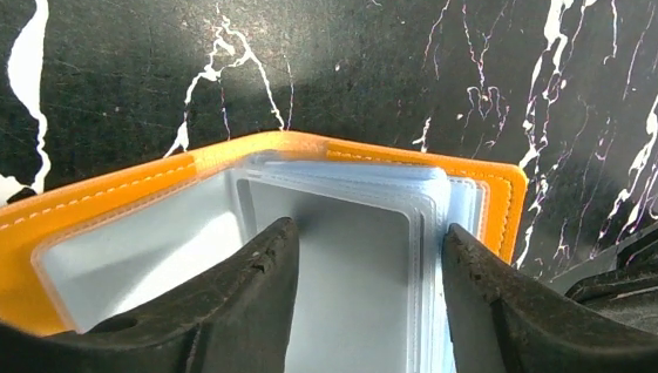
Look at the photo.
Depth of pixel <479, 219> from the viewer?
5.7 inches
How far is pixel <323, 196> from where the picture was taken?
5.4 inches
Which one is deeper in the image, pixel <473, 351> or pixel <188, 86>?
Pixel <188, 86>
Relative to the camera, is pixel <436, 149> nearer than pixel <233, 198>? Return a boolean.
False
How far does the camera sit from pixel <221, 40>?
5.4 inches
